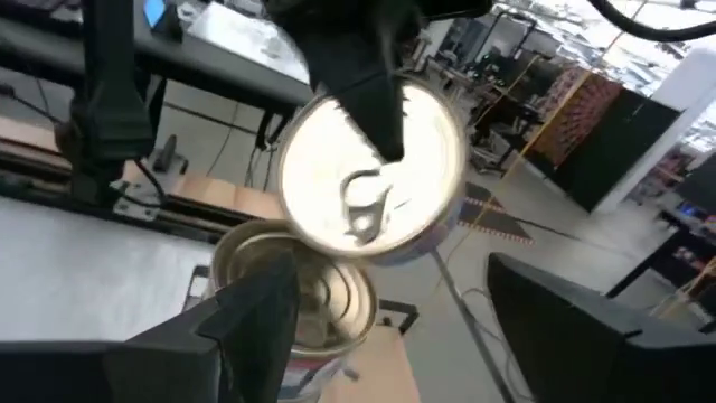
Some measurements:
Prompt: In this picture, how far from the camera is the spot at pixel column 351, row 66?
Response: 6.6 in

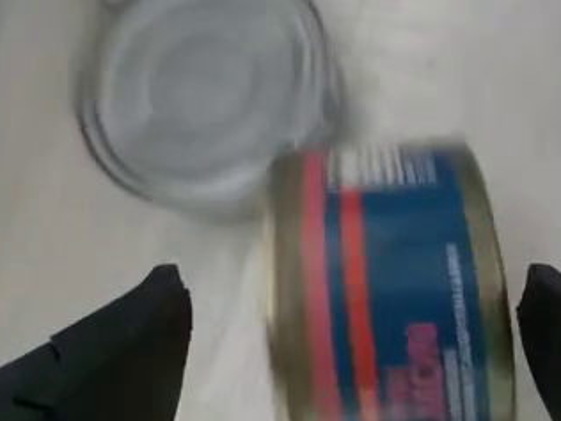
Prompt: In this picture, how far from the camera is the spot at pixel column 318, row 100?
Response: 6.7 in

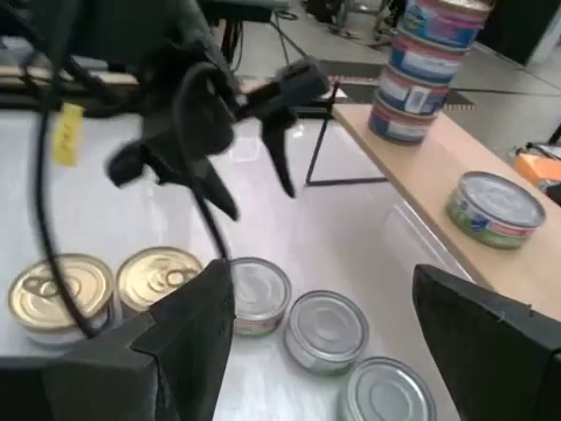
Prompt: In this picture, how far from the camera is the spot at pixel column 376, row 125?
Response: 19.1 in

